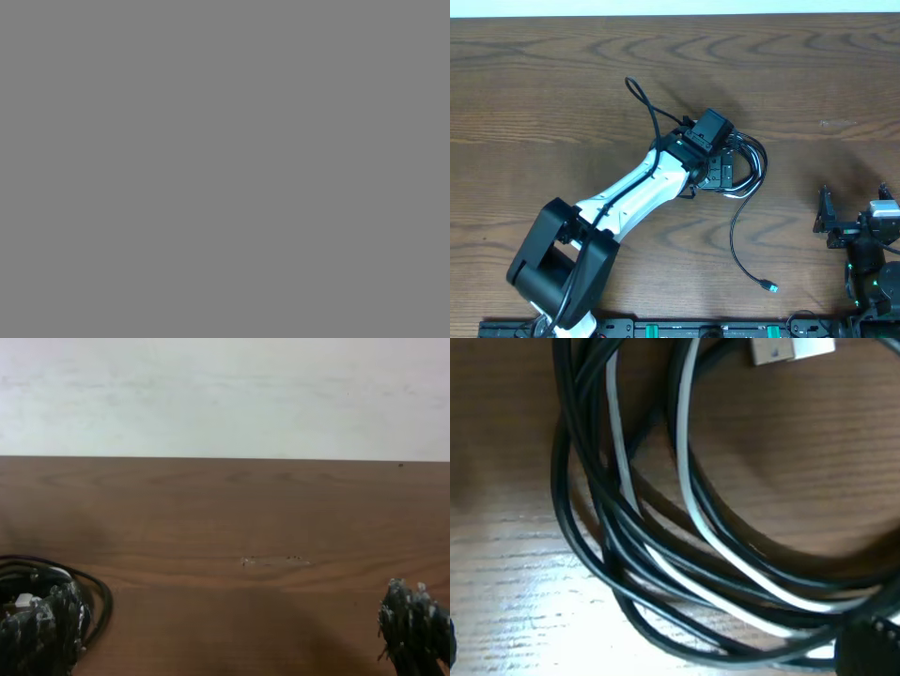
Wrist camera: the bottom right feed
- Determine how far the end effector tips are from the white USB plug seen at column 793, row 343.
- 10 centimeters
